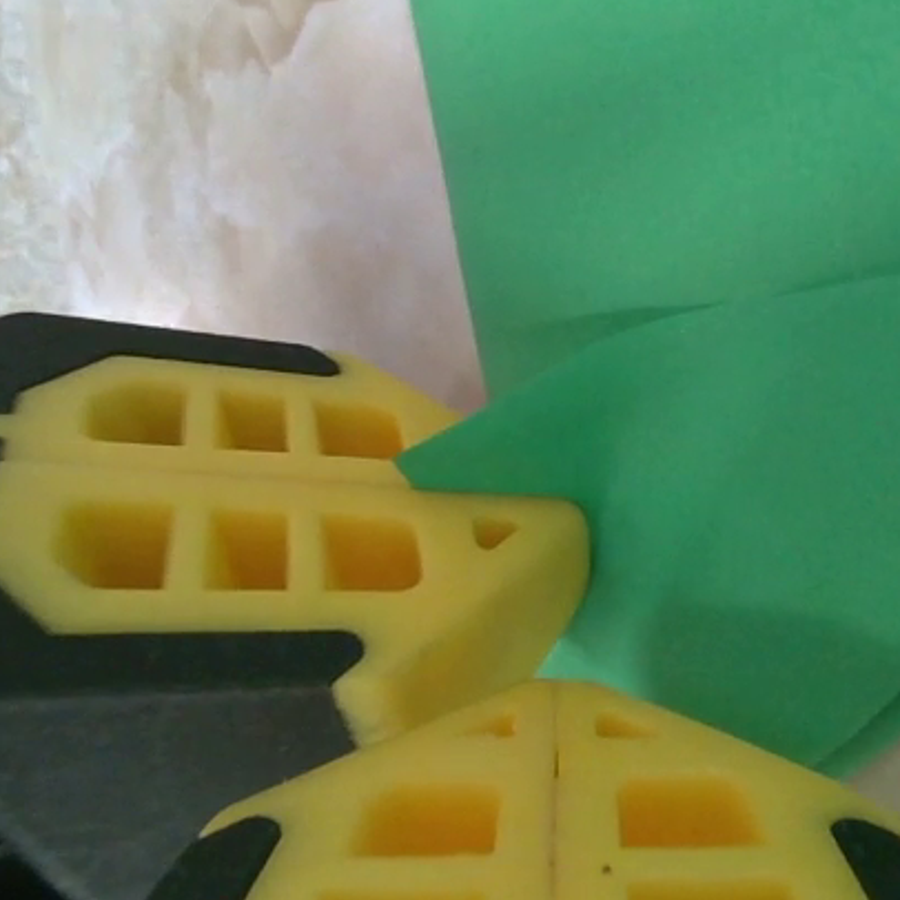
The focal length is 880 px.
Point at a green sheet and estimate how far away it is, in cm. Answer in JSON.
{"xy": [854, 165], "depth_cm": 7.7}
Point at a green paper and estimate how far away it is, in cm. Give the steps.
Location: (819, 475)
Opposite edges: (823, 288), (897, 696)
Size in the image = √((897 − 823)² + (696 − 288)²) = 415 px
True size ≈ 3.9 cm
Distance from the camera = focal length × true size / size in the image = 880 × 3.9 / 415 = 8.3 cm
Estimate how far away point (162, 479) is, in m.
0.083
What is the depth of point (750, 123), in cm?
8.4
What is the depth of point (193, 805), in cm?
7.5
